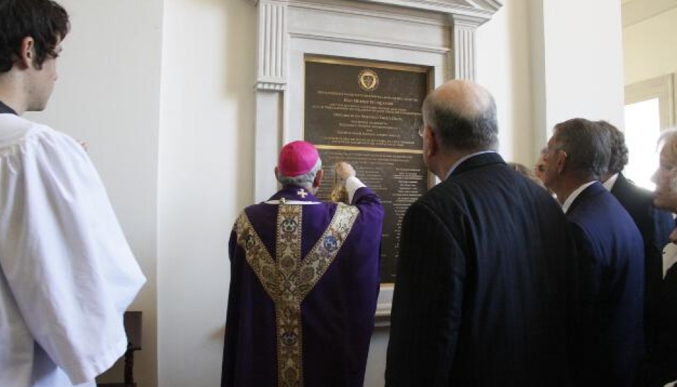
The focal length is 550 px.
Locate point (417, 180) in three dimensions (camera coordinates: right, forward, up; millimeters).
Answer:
(573, 3980, 91)

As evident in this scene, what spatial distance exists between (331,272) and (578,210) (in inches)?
46.5

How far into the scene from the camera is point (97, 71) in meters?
3.17

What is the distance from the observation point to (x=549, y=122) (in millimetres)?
4282

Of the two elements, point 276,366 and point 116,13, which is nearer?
point 276,366

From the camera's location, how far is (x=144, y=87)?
10.6ft

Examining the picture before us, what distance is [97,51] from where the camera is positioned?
10.4 ft

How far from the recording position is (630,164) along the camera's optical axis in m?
6.89

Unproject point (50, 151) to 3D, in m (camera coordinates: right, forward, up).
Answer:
(-0.65, 1.25, 0.09)

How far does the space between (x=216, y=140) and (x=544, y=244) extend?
7.95ft

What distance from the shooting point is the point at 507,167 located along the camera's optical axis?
5.19ft

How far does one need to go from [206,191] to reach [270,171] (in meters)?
0.42

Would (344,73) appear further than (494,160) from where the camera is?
Yes

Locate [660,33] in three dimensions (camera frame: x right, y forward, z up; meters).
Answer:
(3.96, 6.74, 1.97)

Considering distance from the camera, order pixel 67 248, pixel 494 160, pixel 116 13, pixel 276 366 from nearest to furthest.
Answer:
pixel 67 248 < pixel 494 160 < pixel 276 366 < pixel 116 13

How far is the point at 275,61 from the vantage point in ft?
11.5

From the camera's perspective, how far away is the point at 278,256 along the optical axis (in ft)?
8.64

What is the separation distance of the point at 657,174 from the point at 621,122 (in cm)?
266

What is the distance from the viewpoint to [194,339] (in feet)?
11.0

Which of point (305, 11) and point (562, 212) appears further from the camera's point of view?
point (305, 11)

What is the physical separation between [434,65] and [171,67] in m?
1.87

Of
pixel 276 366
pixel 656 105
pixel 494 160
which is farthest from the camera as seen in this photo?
pixel 656 105

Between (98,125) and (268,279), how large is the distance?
54.9 inches
